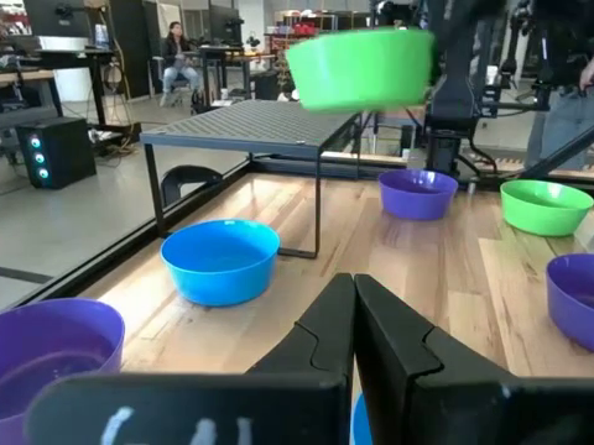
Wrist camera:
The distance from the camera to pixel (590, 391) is 0.03 metres.
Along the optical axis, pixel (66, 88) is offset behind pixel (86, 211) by 1.48 metres.
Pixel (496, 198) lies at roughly 0.66 metres from the camera.
